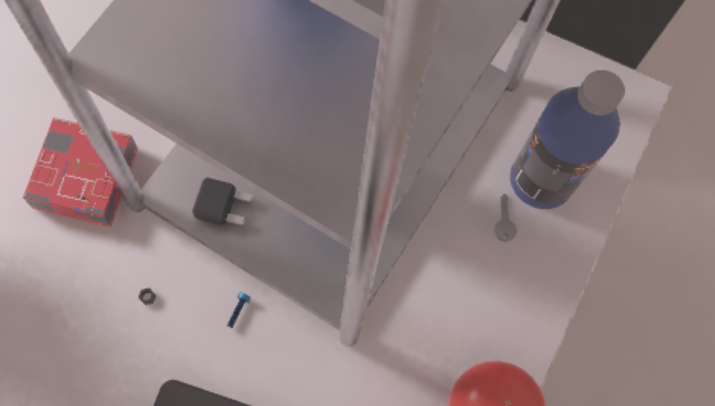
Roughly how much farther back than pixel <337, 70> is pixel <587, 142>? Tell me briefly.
by 11.8cm

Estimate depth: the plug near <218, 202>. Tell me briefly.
Maybe 71.3cm.

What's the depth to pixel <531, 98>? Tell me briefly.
That's 79.7cm.

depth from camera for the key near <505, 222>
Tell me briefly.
Its depth is about 74.8cm.

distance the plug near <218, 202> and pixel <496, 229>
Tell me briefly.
About 24.6cm apart.

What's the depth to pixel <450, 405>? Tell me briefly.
The depth is 65.2cm.

